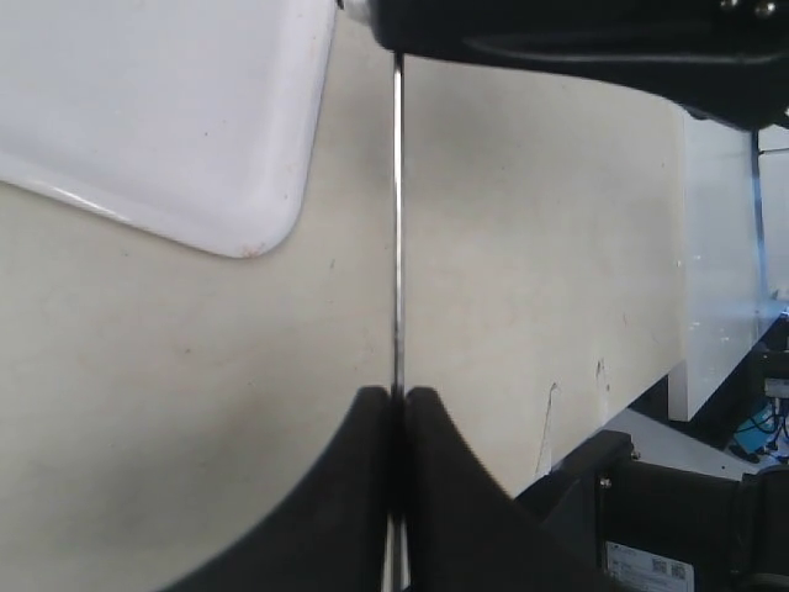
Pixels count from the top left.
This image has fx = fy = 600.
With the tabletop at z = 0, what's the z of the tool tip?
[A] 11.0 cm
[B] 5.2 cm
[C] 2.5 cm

[A]

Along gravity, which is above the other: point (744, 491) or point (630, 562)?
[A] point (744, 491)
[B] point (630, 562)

[A]

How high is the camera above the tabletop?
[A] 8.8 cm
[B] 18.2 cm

[B]

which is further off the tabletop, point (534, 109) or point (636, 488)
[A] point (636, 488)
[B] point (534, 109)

[A]

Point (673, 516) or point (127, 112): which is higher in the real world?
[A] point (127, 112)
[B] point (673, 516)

[B]

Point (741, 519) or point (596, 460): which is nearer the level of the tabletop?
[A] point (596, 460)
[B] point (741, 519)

[A]

